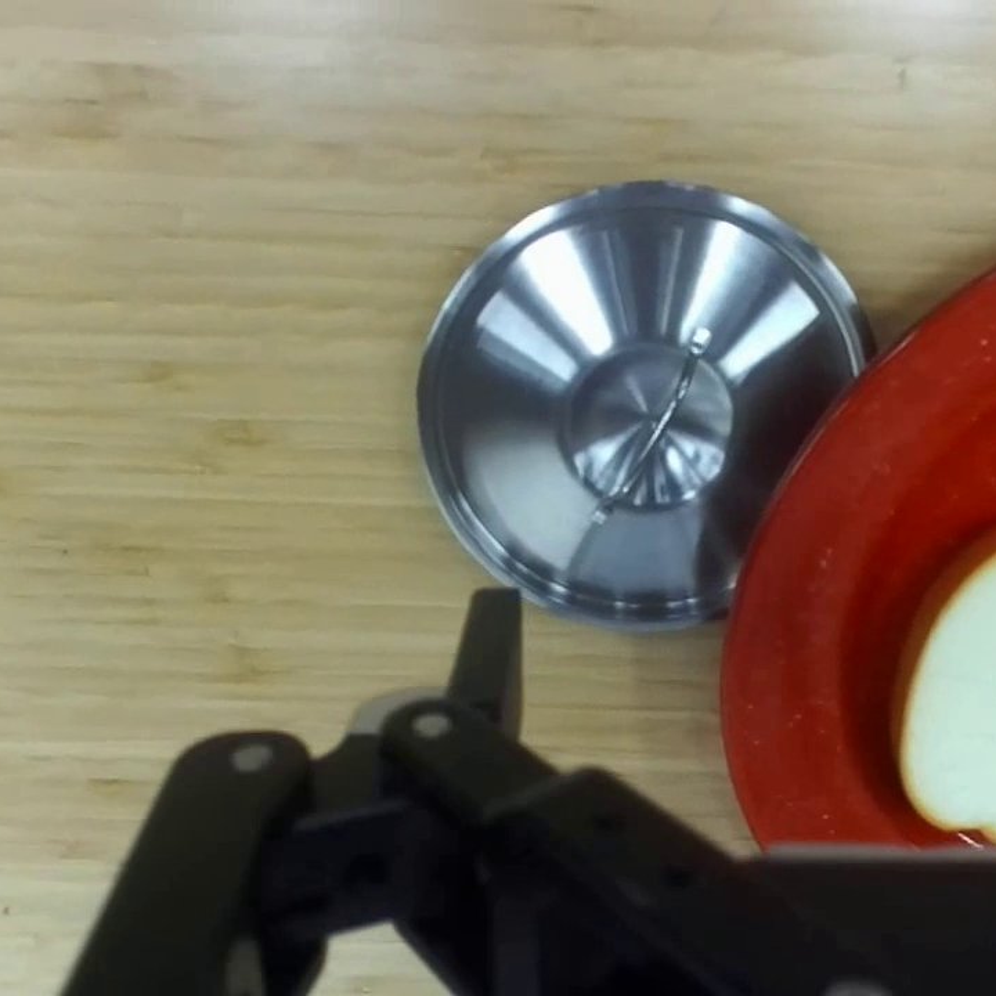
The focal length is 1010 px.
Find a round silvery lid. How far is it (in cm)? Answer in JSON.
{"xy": [649, 347], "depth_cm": 26.0}
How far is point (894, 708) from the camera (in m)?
0.30
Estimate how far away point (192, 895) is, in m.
0.09
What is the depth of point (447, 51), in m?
0.23
